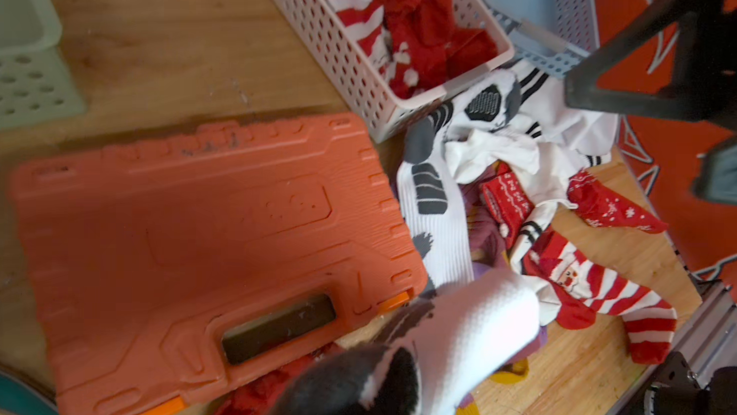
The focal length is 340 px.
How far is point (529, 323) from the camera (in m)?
0.119
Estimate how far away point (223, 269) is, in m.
0.253
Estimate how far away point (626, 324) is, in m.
0.477
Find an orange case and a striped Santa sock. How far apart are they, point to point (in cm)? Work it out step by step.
Orange case: at (215, 242), depth ≈ 25.6 cm
Striped Santa sock: at (594, 288), depth ≈ 42.2 cm
Gap across the image ≈ 38.3 cm
Depth gap = 42.2 - 25.6 = 16.6 cm
Straight-line distance = √(gap across the image² + depth gap²) = √(38.3² + 16.6²) = 41.7 cm
